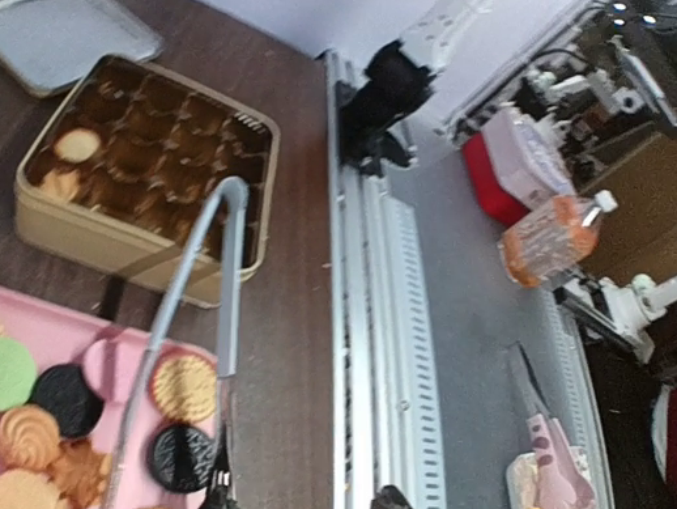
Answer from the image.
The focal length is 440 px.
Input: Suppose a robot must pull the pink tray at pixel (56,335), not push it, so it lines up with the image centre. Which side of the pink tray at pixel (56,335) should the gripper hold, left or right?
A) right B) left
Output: A
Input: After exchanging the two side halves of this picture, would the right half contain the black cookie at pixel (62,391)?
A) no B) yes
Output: B
